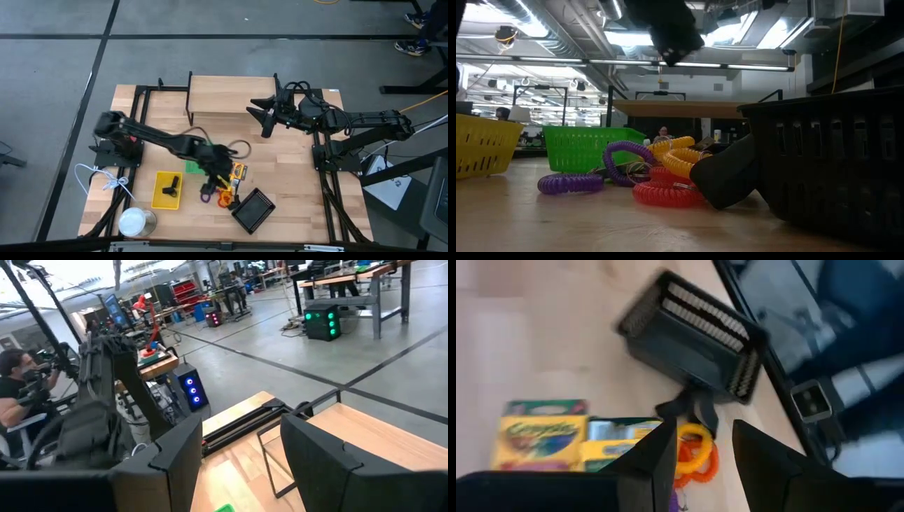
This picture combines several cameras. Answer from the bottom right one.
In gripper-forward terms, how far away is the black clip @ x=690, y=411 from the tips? 129 mm from the fingertips.
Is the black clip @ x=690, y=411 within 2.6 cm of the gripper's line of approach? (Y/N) N.
